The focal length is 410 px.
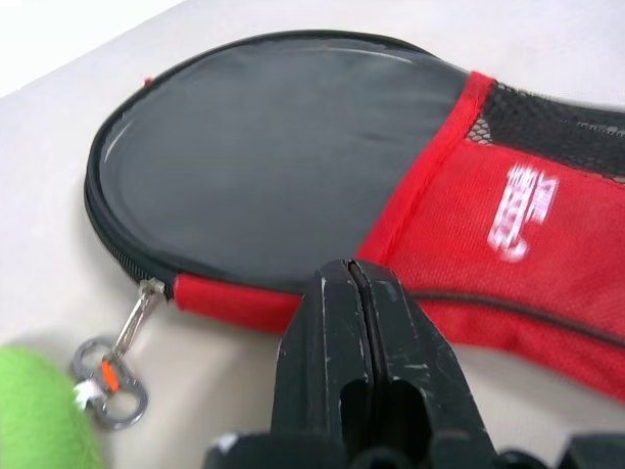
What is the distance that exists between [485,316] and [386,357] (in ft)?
0.17

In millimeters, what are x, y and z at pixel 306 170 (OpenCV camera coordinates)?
(-2, -25, 155)

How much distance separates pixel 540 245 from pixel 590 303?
0.02m

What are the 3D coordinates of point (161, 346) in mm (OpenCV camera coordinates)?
(-46, 35, 123)

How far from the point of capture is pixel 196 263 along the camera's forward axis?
0.392 ft

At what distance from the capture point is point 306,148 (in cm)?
16.5

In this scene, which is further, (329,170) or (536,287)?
(329,170)

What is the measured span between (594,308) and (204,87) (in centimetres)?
19.0

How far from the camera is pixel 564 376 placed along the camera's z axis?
10.3 cm

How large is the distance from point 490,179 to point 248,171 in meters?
0.09

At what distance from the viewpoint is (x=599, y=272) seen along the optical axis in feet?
0.35

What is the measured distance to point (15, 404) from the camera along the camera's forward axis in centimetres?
9.9

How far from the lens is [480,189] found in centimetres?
13.0

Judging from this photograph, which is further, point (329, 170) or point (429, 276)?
point (329, 170)

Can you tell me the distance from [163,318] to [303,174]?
0.233 ft

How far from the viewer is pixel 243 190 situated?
149 millimetres

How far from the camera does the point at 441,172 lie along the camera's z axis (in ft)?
0.46

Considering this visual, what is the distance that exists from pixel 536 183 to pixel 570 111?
0.05 metres

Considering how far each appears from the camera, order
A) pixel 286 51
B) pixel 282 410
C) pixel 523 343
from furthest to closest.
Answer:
pixel 286 51 > pixel 523 343 > pixel 282 410

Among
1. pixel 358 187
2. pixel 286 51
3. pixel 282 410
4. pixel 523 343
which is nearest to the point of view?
pixel 282 410

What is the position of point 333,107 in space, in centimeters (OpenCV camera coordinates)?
(1.0, -5.8, 18.4)

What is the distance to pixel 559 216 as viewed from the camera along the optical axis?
124mm

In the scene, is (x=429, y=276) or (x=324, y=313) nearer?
(x=324, y=313)
